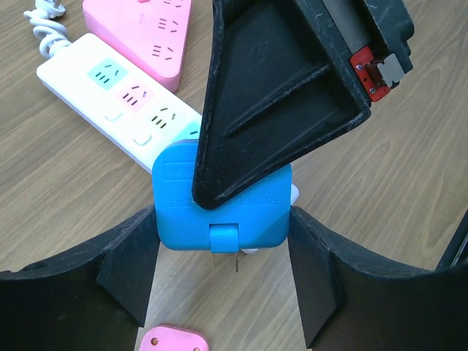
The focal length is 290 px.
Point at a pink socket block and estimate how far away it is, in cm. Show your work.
Location: (163, 338)
Edges: (143, 338), (202, 338)
Apparent size = 202 − 143 = 59 px
Physical size ≈ 4.9 cm
Distance from the camera = focal length × physical size / apparent size = 290 × 4.9 / 59 = 24.1 cm
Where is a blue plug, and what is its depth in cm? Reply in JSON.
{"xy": [252, 221], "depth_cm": 13.5}
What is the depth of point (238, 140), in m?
0.120
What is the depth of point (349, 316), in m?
0.068
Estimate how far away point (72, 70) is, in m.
0.304
